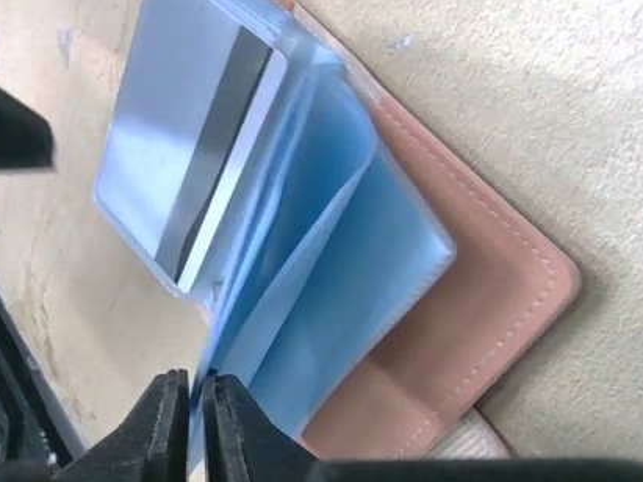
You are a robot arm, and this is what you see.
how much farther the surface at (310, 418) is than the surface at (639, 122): 58 millimeters
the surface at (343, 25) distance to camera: 171 millimeters
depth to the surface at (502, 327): 150 millimeters
